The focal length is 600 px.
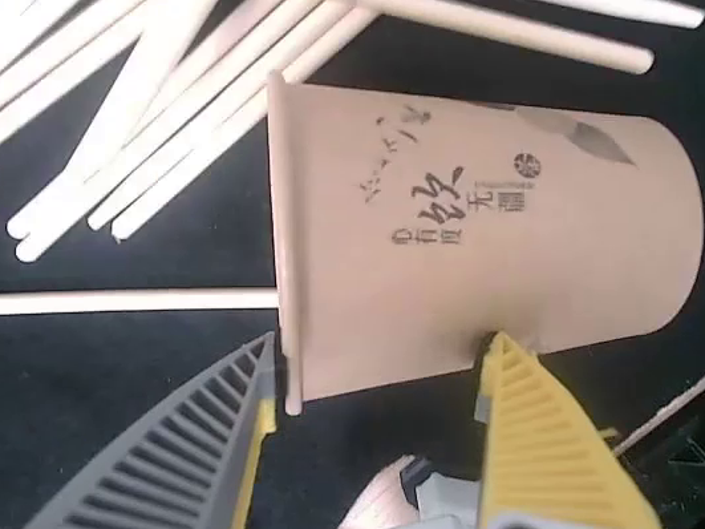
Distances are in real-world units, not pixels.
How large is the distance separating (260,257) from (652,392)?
0.431ft

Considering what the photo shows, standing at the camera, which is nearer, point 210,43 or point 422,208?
point 422,208

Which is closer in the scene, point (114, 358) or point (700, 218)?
point (700, 218)

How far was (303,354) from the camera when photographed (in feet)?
0.415

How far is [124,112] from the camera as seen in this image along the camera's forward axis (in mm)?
165

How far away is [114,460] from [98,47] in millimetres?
115

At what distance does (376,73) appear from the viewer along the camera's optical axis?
163mm

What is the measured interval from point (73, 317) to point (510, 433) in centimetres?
14.3

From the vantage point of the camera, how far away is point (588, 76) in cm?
16.2

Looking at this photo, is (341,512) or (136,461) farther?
(341,512)

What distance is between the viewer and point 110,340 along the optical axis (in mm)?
189

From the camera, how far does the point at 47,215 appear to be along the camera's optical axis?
175 millimetres

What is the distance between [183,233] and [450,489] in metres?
0.118

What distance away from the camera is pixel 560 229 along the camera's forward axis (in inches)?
5.59

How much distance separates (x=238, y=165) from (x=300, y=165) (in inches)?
2.31

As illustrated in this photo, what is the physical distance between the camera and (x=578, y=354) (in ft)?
0.625

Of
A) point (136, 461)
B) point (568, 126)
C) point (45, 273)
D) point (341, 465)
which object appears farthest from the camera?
point (341, 465)

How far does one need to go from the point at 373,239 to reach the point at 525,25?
7.6 centimetres

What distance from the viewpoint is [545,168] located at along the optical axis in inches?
5.57

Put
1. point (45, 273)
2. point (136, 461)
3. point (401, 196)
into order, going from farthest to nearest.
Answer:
point (45, 273) → point (401, 196) → point (136, 461)

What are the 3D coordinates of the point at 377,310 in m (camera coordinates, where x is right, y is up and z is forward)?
(0.006, -0.010, 0.132)

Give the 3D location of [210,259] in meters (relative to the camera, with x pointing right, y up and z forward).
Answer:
(-0.042, 0.001, 0.180)

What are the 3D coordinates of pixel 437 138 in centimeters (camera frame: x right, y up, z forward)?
(1.9, 2.8, 13.5)
